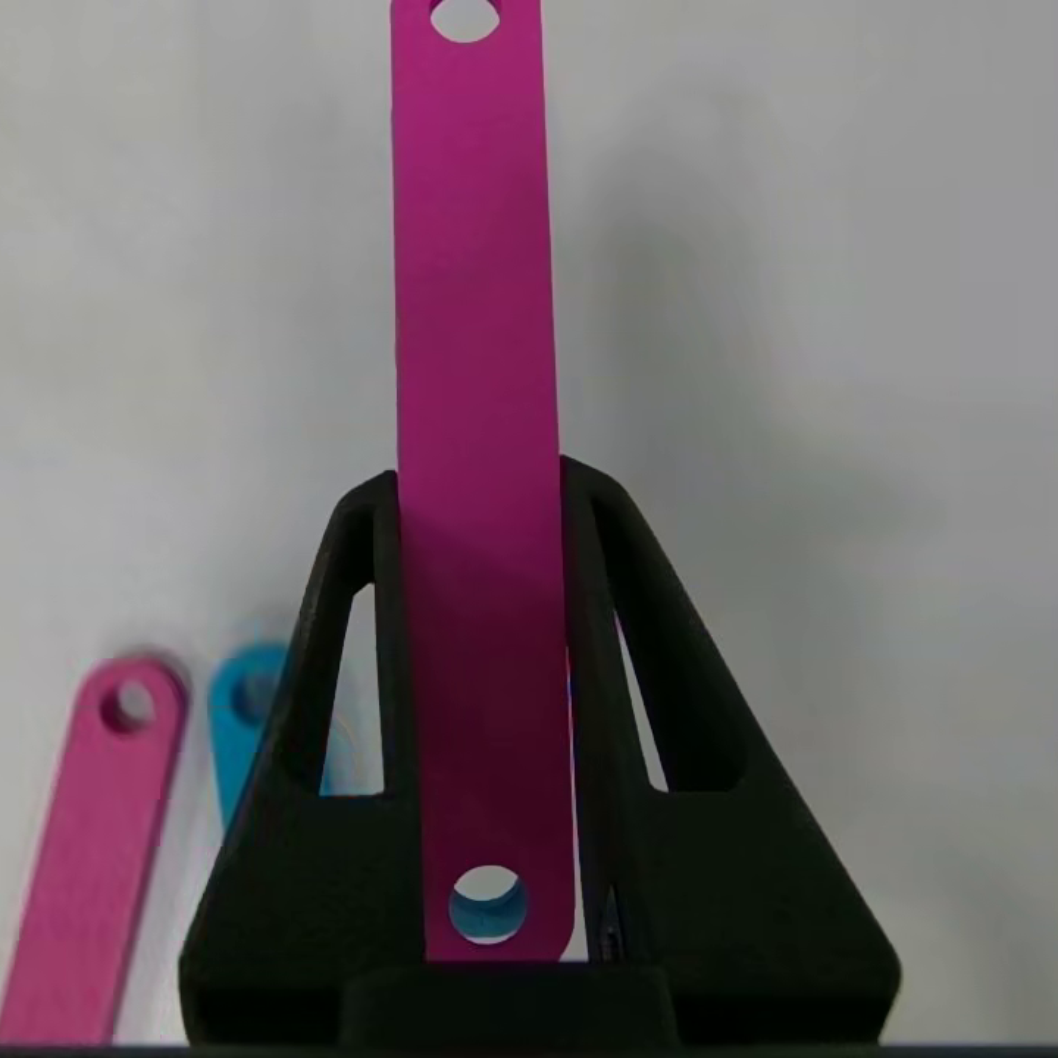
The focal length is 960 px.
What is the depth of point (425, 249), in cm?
12.1
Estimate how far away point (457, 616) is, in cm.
12.1
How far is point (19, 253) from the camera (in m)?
0.178
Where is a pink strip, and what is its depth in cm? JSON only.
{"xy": [476, 368], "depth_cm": 12.1}
